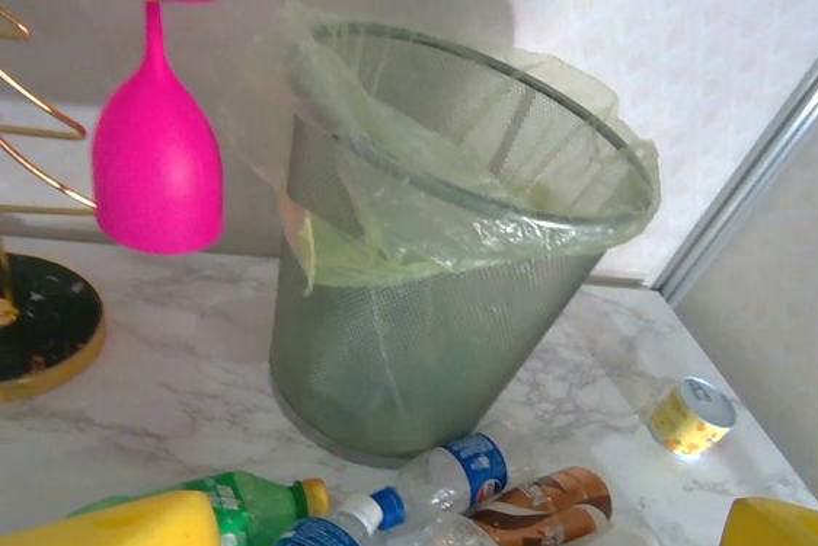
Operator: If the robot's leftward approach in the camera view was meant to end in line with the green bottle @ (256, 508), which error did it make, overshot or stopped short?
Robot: Stopped short
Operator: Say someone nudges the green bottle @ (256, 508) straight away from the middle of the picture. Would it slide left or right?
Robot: Left
